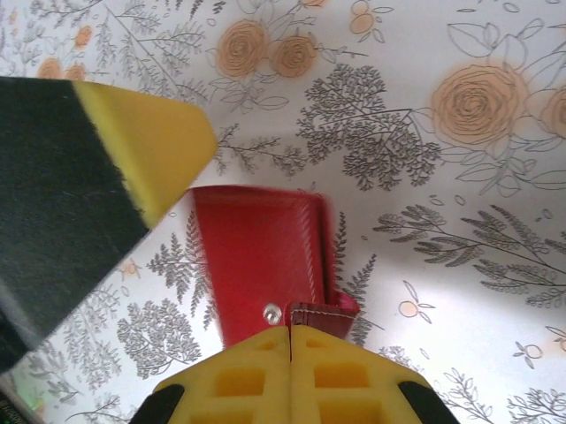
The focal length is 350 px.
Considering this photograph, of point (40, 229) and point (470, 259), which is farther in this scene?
point (470, 259)

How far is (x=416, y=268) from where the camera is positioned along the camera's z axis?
0.169 meters

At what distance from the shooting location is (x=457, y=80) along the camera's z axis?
0.168 metres

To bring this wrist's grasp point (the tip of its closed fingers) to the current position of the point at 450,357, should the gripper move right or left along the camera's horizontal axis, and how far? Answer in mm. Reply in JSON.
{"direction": "right", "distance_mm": 75}

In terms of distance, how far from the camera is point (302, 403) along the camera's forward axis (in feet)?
0.189

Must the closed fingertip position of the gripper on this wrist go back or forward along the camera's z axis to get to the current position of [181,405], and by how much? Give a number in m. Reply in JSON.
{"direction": "back", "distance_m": 0.036}

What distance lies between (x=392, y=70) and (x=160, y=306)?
20.7 cm

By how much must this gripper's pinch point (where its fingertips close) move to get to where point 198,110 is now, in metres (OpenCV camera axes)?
(-0.027, -0.065, 0.008)

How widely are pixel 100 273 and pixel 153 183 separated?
23 millimetres

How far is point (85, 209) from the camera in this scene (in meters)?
0.074

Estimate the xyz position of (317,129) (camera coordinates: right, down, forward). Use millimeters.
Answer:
(18, -47, 198)

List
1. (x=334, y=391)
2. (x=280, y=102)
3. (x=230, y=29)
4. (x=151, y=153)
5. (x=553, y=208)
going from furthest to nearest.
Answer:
(x=230, y=29) → (x=280, y=102) → (x=553, y=208) → (x=151, y=153) → (x=334, y=391)

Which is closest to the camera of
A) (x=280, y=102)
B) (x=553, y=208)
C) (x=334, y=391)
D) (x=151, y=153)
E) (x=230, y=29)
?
(x=334, y=391)

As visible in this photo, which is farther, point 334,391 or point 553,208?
point 553,208

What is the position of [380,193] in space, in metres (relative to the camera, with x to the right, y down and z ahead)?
(0.049, -0.009, 0.179)

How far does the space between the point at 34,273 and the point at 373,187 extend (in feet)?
0.492

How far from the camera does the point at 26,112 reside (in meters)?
0.068

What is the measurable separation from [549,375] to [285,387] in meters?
0.141

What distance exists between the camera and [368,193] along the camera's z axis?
0.597 ft

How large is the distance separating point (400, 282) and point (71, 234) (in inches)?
5.71

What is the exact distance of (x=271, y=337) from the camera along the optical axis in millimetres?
82

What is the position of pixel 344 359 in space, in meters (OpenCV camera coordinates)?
(0.012, 0.031, 0.071)

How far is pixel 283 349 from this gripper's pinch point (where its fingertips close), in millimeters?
18

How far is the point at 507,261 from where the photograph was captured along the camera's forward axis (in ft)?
0.500

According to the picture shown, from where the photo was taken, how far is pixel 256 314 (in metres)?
0.170

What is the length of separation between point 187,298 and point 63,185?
0.168 meters
